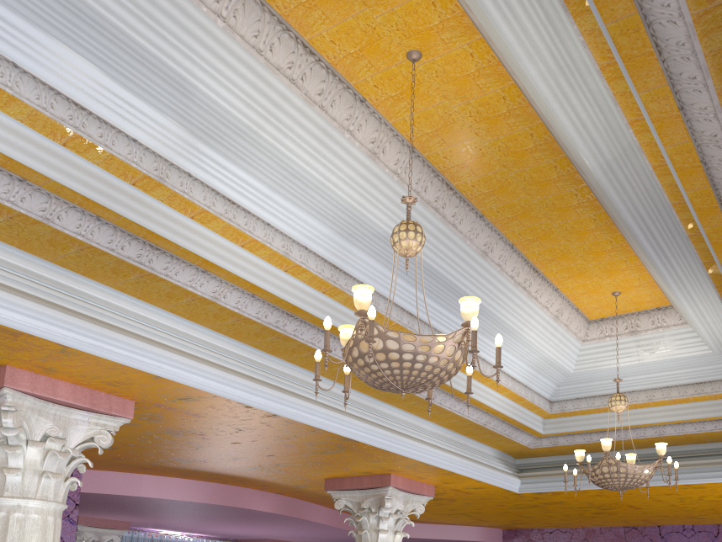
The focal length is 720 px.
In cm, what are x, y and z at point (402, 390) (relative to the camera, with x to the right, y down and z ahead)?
(22, 64, 390)

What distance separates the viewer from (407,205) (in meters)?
4.37

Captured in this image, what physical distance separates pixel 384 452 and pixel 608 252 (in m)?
2.89

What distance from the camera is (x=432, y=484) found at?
9.11 metres

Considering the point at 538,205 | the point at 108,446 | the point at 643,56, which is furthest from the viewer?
the point at 538,205

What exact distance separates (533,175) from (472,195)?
52cm

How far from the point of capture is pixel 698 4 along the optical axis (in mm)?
2779

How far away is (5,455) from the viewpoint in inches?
206

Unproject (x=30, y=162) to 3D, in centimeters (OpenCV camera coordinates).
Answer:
(-172, -53, 410)

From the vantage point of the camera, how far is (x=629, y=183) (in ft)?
16.2

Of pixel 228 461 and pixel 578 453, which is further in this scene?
pixel 228 461

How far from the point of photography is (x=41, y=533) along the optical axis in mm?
5098

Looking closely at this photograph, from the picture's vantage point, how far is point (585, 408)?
342 inches

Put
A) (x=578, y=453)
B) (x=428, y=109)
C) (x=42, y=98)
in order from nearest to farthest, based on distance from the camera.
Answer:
(x=42, y=98)
(x=428, y=109)
(x=578, y=453)

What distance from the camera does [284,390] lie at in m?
6.08

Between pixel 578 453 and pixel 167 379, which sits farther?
pixel 578 453

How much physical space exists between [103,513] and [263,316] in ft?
25.2

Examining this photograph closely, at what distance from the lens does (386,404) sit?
766 cm

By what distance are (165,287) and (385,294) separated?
76.5 inches

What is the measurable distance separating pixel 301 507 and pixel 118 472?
10.2 feet

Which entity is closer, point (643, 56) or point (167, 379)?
point (643, 56)

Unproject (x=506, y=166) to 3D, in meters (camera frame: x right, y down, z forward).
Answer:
(1.08, -0.75, 5.74)

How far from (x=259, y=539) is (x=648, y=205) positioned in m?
12.8
